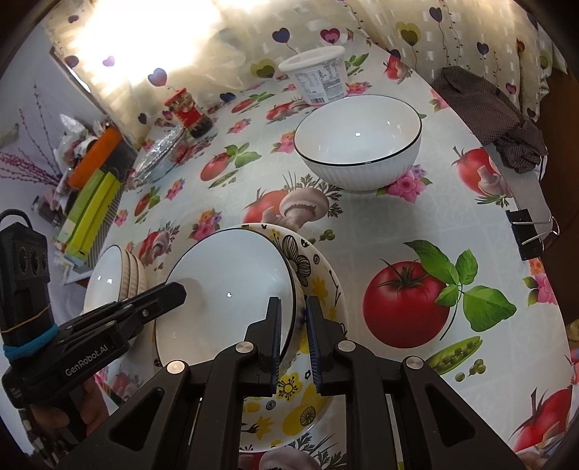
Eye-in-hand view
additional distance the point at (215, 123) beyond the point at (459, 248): 14 in.
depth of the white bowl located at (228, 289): 6 in.
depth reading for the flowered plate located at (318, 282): 5 in.
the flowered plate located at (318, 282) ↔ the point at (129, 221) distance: 21 in.
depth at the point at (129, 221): 18 in.
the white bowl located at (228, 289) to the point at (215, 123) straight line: 20 in.
